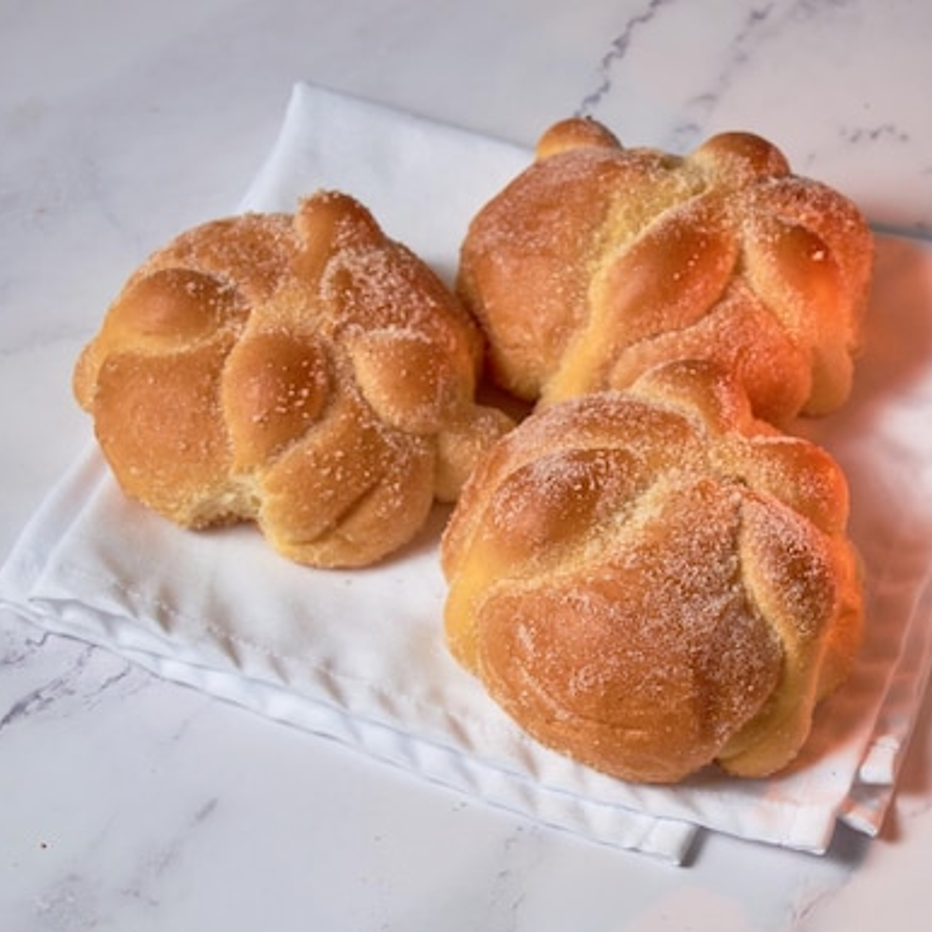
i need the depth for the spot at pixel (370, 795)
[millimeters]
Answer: 702
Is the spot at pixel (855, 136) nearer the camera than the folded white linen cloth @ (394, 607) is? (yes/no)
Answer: no
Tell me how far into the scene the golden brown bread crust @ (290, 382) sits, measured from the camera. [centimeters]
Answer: 69.8
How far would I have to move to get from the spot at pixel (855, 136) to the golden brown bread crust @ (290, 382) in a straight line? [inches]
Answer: 10.0
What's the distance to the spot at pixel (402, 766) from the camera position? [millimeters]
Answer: 705
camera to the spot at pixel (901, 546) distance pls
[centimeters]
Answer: 73.5
